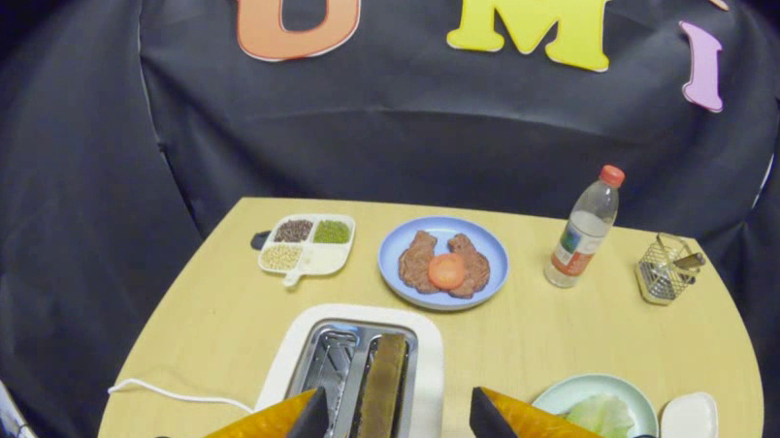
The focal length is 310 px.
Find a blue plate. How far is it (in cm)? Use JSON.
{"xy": [443, 228], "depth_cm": 56.0}
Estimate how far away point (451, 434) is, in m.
0.296
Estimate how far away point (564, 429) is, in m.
0.090
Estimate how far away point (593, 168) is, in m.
0.632
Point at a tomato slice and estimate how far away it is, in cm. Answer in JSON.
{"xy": [447, 271], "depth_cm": 46.2}
